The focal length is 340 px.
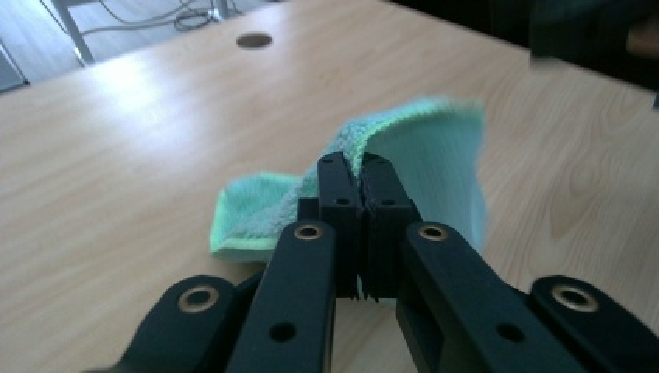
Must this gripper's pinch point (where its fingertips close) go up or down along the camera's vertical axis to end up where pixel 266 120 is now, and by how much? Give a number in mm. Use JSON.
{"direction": "up", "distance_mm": 69}

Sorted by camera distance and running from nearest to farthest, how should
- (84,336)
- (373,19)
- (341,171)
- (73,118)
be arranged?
(341,171) < (84,336) < (73,118) < (373,19)

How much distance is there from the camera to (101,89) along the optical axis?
37.3 cm

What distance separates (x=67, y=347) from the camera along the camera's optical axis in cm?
19.4

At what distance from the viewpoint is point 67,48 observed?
1.641 meters

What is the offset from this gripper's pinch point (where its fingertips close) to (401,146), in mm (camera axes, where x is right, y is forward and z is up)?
(16, 9, 16)

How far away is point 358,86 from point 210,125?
16.9 centimetres

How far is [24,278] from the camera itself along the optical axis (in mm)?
222

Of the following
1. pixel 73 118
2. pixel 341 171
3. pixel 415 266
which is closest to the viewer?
pixel 415 266

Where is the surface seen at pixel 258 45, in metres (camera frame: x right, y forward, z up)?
(-0.094, 0.448, 0.188)

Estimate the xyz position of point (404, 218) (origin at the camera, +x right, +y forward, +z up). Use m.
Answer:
(0.017, 0.078, -0.007)

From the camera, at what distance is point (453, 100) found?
0.372 metres

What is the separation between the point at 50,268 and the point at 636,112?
0.557 metres

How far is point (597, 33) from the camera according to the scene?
0.134 metres

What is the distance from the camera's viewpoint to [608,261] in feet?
0.786

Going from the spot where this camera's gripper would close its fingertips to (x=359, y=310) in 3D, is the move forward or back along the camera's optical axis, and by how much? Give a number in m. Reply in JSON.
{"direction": "forward", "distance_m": 0.101}

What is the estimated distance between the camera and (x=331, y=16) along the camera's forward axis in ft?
1.694

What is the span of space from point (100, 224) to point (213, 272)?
10.1 cm

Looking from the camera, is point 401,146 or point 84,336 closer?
point 401,146

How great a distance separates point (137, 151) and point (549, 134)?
1.301ft

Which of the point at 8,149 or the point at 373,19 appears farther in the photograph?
the point at 373,19

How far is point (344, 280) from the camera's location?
0.083 metres

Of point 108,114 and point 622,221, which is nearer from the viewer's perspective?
point 622,221

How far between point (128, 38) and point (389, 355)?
2.119m

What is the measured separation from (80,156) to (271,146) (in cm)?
17.1

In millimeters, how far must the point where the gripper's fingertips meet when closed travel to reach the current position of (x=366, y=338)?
127

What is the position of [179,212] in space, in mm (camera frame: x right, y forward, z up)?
(-116, 261, -20)
